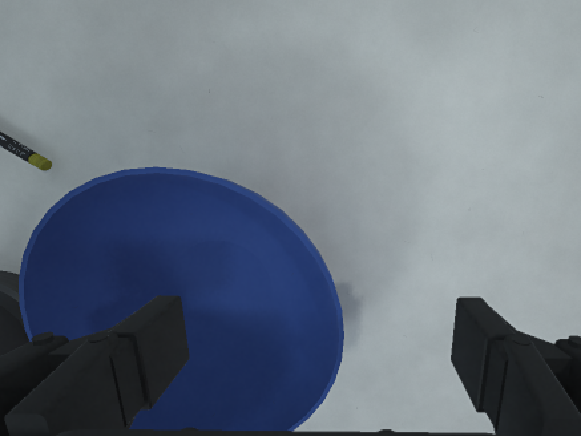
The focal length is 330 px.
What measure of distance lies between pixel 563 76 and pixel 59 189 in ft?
1.171

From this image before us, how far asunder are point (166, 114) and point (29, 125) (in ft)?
0.320

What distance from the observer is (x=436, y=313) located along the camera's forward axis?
0.802 feet

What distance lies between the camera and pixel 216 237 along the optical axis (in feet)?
0.852

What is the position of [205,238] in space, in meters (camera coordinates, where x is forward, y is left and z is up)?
(0.261, 0.060, -0.018)

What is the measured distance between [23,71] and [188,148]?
114 millimetres

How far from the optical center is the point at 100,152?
26.6 cm

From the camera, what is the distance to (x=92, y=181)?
196 mm

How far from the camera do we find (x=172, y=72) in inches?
9.64

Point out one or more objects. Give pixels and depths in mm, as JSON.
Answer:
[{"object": "bowl", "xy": [220, 278], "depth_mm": 267}]

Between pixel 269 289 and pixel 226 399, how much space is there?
0.091 metres

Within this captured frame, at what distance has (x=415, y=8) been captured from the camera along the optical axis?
8.18 inches

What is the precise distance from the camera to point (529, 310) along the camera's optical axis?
0.754ft

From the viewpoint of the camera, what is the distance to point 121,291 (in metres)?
0.266

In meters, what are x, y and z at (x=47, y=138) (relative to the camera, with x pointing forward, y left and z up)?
(0.271, 0.165, 0.051)
